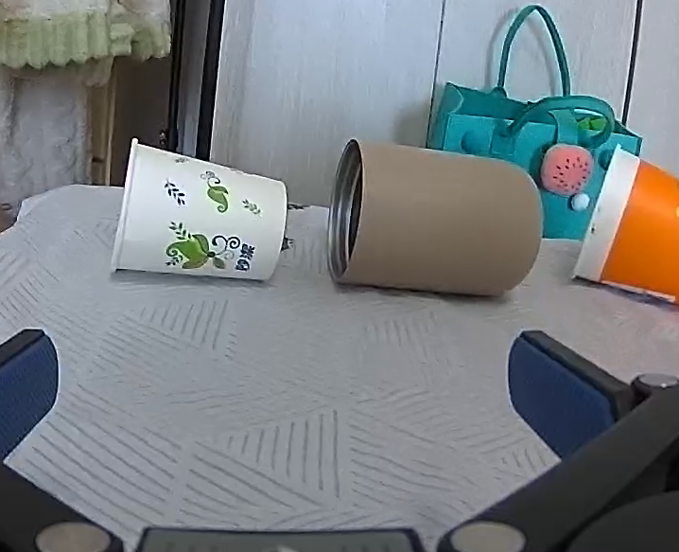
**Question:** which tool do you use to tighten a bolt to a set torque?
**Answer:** a torque wrench

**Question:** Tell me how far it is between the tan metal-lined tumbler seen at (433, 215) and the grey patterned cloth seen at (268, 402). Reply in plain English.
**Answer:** Estimated: 14.0cm.

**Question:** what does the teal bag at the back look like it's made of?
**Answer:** felt

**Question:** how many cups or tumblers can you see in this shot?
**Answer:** There are three.

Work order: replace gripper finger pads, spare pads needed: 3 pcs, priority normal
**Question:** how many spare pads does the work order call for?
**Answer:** 3 pcs

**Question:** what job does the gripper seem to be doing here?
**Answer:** picking up or righting tipped-over cups

